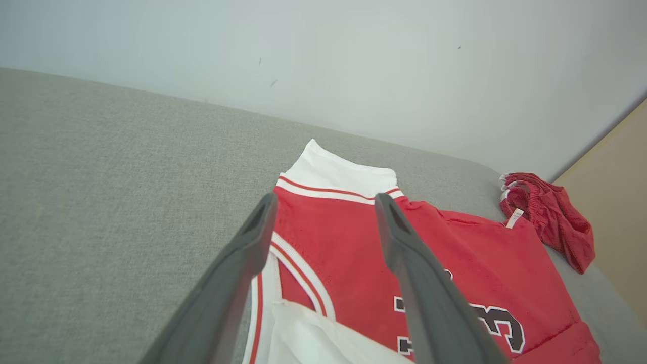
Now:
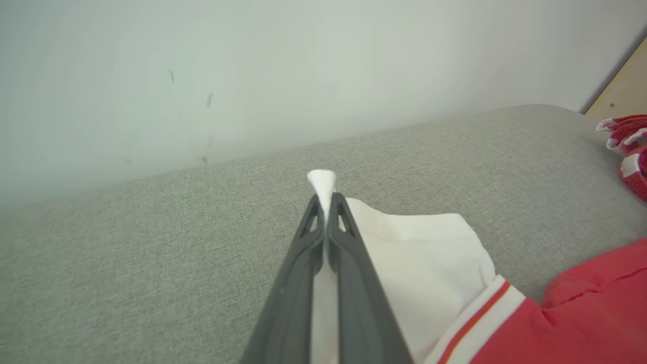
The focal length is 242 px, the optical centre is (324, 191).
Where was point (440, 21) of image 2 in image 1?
[429, 86]
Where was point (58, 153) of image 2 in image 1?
[182, 81]
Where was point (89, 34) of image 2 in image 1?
[235, 27]
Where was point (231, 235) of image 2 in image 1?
[285, 139]
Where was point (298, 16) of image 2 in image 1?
[344, 56]
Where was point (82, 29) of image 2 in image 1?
[234, 23]
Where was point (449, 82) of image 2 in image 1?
[429, 128]
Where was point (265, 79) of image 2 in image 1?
[313, 84]
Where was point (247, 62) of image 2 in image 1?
[307, 71]
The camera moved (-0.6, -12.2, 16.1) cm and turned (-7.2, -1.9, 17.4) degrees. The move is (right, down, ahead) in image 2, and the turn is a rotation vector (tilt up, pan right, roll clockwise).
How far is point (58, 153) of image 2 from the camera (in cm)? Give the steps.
Match in image 1: (182, 81)
Lens distortion: too large to triangulate
Depth ≈ 24.3 cm
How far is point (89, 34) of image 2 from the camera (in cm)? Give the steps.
Match in image 1: (235, 27)
Lens distortion: too large to triangulate
Depth ≈ 19.9 cm
